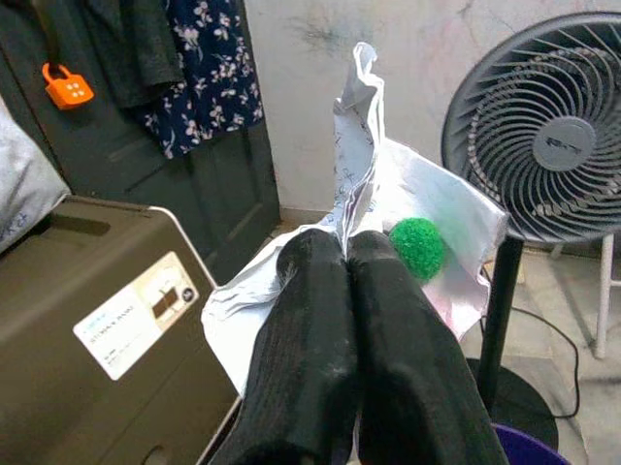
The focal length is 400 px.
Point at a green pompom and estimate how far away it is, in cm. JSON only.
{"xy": [419, 247], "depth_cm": 11.4}
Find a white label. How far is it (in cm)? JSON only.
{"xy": [137, 316], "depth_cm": 30.8}
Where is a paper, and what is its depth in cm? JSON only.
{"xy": [387, 213], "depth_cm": 12.2}
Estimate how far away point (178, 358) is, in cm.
33.4
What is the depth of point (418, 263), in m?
0.114
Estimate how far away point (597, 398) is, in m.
0.875
